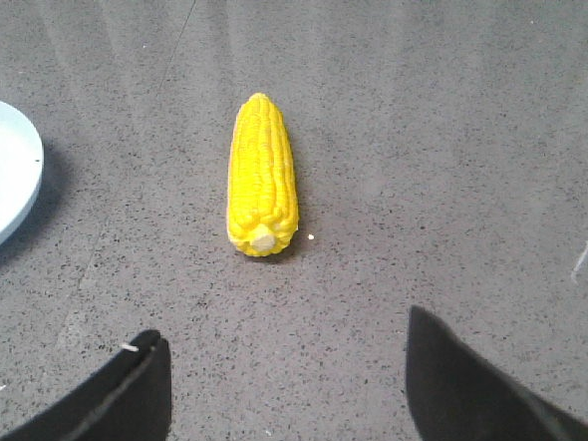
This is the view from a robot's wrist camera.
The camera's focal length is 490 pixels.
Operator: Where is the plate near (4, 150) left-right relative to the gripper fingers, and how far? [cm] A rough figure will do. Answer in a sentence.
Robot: Seen from the wrist camera, the plate near (4, 150) is offset from the fingertips by 24 cm to the left.
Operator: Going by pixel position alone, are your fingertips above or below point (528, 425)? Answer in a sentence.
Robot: In the picture, the fingertips are above point (528, 425).
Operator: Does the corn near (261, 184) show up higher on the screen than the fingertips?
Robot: Yes.
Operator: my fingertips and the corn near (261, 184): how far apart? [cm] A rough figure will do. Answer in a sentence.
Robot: The gap between the jaw tips and the corn near (261, 184) is about 22 cm.
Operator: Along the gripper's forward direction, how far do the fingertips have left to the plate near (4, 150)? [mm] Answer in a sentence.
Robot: Counting only the direction the gripper points, the plate near (4, 150) is ahead of the jaw tips by 317 mm.
